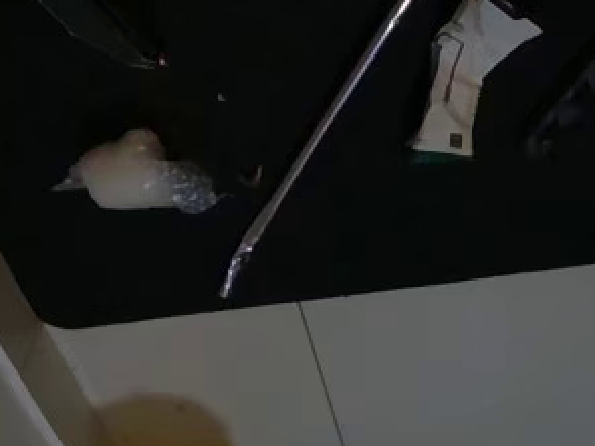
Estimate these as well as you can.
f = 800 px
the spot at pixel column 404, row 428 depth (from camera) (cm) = 98.9
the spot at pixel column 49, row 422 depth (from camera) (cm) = 90.5
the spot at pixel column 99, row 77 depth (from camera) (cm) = 68.5
